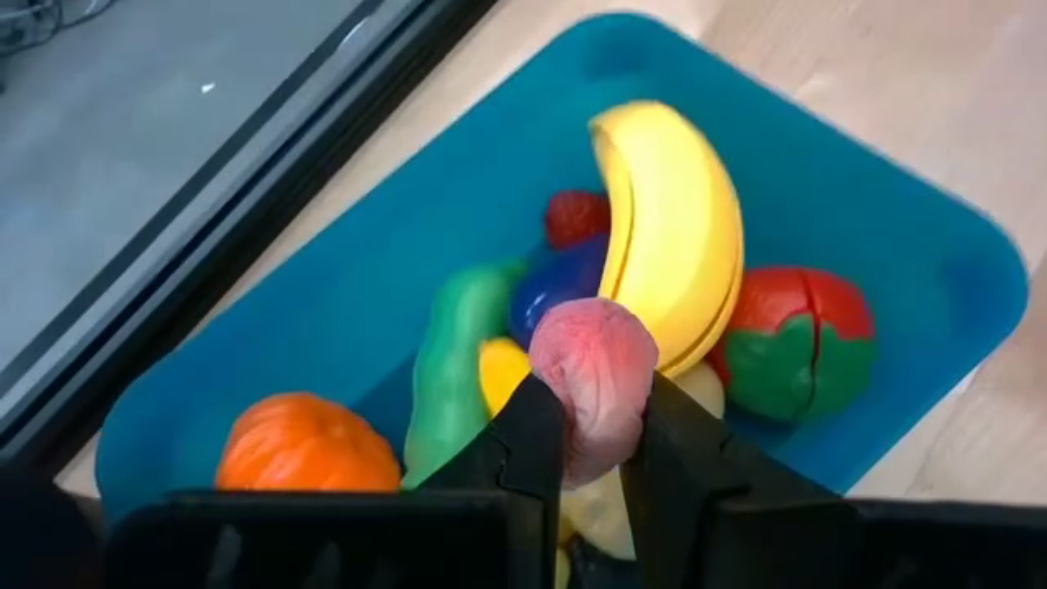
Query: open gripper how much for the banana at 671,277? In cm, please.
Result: Approximately 3.3 centimeters.
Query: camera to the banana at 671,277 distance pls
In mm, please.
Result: The camera is 129 millimeters from the banana at 671,277.
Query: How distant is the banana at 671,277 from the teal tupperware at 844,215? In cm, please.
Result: 4.5 centimeters or so.
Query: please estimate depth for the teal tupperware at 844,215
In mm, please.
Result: Somewhere near 127 millimeters.
